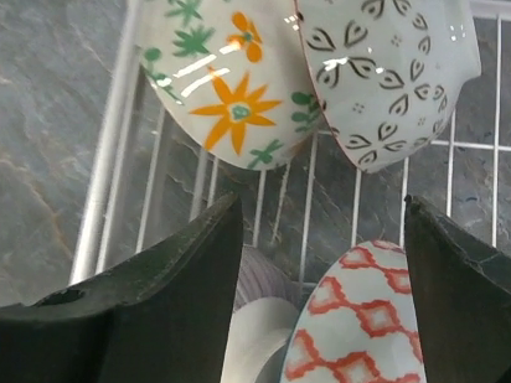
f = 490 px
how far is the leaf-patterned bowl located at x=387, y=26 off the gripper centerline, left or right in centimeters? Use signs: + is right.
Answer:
+2.4
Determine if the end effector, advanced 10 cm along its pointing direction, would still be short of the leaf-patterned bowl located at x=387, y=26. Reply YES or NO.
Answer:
NO
